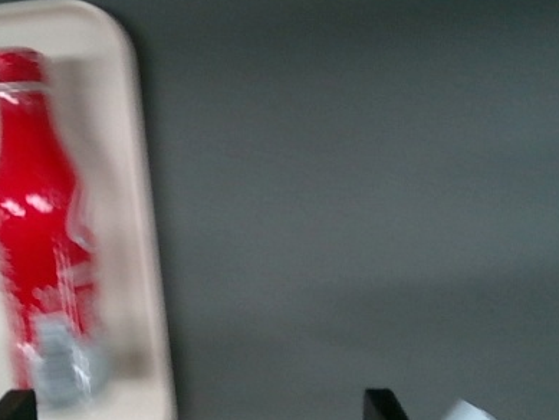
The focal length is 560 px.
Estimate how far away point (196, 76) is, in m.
0.307
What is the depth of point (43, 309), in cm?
29.1
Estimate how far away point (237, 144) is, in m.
0.311
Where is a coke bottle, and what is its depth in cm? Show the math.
Pixel: (39, 209)
Opposite edges: (10, 47), (69, 405)
Size in the image = sqrt((69 - 10)^2 + (405 - 47)^2) = 363 px
True size: about 19.4 cm
Distance from the camera = focal length * true size / size in the image = 560 * 19.4 / 363 = 29.9 cm
